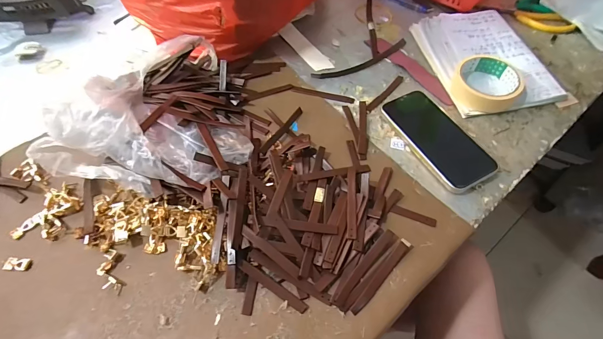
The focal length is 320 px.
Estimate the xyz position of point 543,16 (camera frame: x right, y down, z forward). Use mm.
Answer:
(432, -273, 575)

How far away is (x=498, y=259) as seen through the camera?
109.6cm

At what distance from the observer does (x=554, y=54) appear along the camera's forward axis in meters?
0.533

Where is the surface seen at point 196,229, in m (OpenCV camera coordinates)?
(-0.115, 0.065, 0.352)

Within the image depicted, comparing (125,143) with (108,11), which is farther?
(108,11)

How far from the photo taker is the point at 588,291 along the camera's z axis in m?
1.010

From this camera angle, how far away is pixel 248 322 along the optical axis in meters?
0.314

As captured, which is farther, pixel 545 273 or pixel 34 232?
pixel 545 273

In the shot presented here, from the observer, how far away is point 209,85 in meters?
0.463

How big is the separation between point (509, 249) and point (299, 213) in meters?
1.059

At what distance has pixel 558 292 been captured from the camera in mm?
1029

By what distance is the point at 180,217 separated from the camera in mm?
361

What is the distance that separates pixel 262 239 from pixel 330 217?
8.0cm

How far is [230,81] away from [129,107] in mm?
161

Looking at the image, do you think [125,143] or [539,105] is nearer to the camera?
[125,143]

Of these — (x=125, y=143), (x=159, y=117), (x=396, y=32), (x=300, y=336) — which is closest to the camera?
(x=300, y=336)

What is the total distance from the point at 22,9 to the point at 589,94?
3.111 ft

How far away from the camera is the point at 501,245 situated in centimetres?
111.4

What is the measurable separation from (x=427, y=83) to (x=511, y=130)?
135mm

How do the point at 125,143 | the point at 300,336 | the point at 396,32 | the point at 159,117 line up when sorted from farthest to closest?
the point at 396,32, the point at 159,117, the point at 125,143, the point at 300,336

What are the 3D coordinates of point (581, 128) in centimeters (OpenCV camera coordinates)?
(103.2, -15.2, 119.0)

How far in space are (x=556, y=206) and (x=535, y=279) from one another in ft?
0.887

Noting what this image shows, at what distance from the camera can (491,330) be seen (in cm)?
46.0
